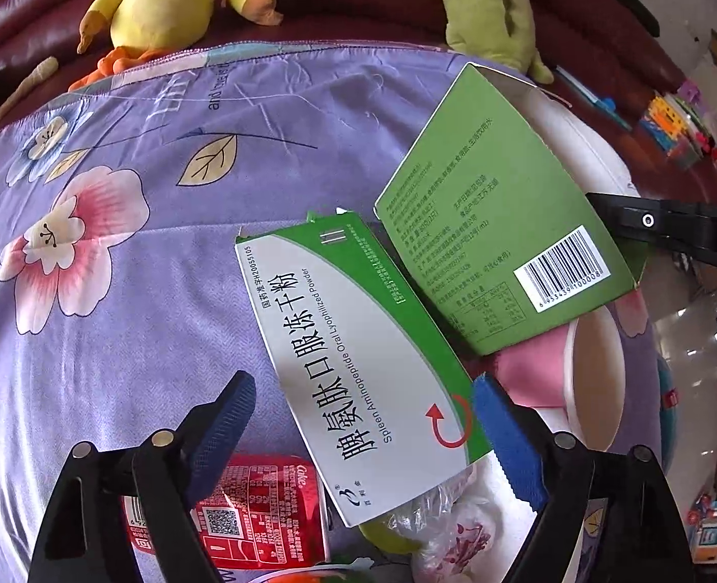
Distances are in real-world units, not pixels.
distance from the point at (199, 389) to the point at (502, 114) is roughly 19.2cm
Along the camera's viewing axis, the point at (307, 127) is 22.2cm out.
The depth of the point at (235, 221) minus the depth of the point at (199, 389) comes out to 4.1cm.
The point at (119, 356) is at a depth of 14.6cm.
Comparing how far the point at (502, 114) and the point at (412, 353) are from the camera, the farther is the point at (412, 353).
